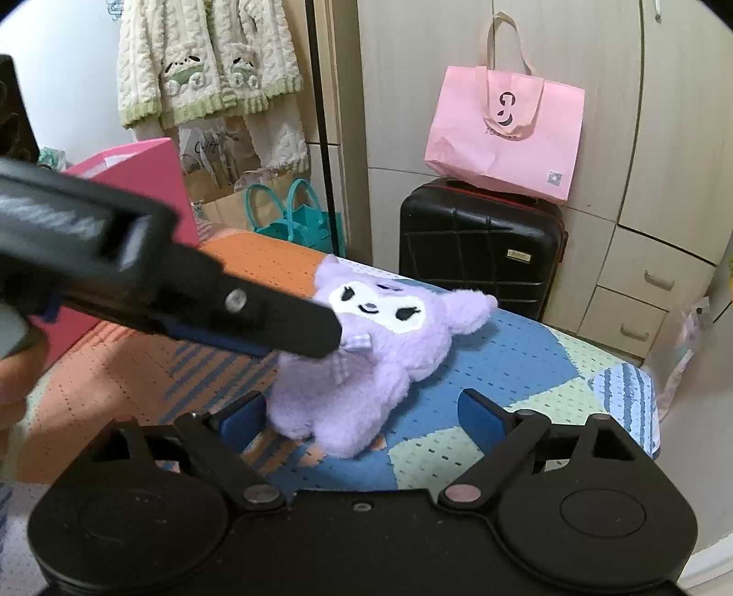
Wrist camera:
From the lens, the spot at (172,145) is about 9.0 inches away.
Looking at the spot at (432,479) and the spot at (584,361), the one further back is the spot at (584,361).
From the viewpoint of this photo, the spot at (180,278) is 2.5 inches away.
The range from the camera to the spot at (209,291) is 2.9 inches.
